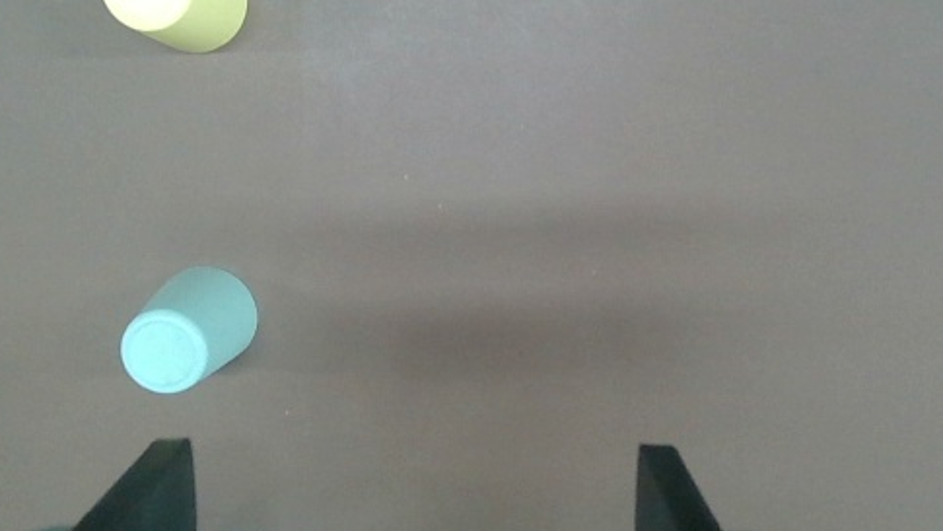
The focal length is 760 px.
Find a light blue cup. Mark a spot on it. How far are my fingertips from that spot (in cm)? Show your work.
Where the fingertips would meet: pixel (423, 461), depth ≈ 16.4 cm
Light blue cup: pixel (199, 321), depth ≈ 49.1 cm
Forward = object depth - fingertip depth = 49.1 - 16.4 = 32.7 cm
Right of the fingertips ≈ -16.8 cm
Down from the fingertips ≈ 2.8 cm
Total distance = √(forward² + right² + down²) = √(32.7² + (-16.8)² + 2.8²) = 36.9 cm
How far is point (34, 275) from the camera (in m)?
0.56
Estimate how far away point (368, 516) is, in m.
0.59
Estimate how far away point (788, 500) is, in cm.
58.1
